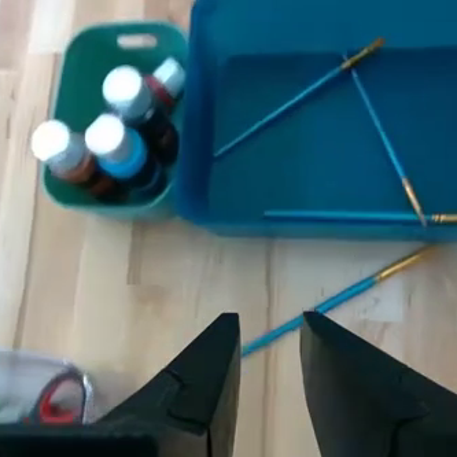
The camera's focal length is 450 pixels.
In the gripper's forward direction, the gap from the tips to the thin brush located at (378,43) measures 31 cm.
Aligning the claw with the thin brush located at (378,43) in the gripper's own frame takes 11 cm right and 9 cm up.
